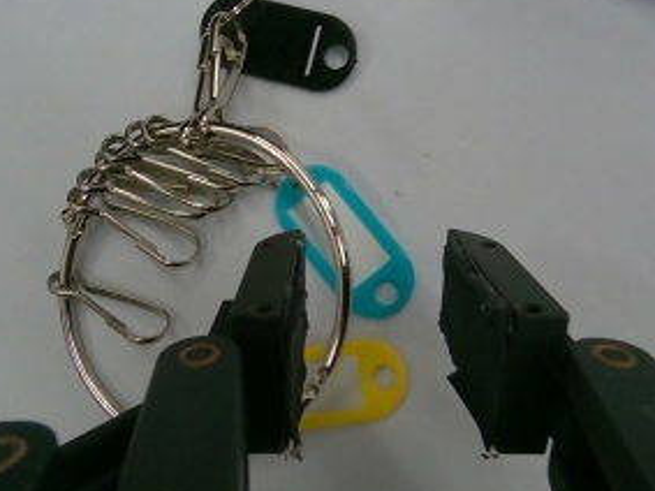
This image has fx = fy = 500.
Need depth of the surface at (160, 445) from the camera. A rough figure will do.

5 cm

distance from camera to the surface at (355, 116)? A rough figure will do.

15 cm

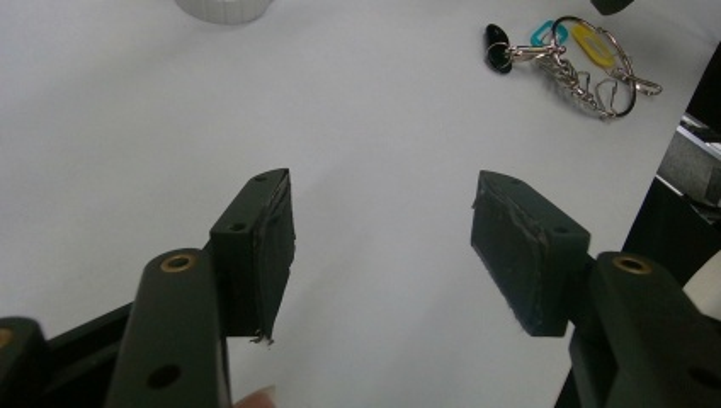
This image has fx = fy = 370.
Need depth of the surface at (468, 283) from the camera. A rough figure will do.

19 cm

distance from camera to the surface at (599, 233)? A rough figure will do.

22 cm

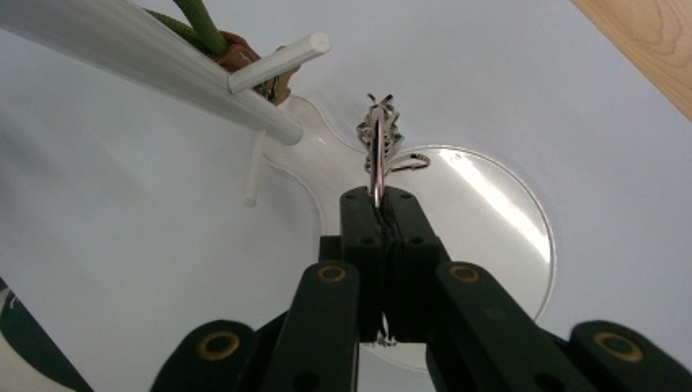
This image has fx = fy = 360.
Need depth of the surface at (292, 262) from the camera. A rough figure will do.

29 cm

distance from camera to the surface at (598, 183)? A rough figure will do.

26 cm

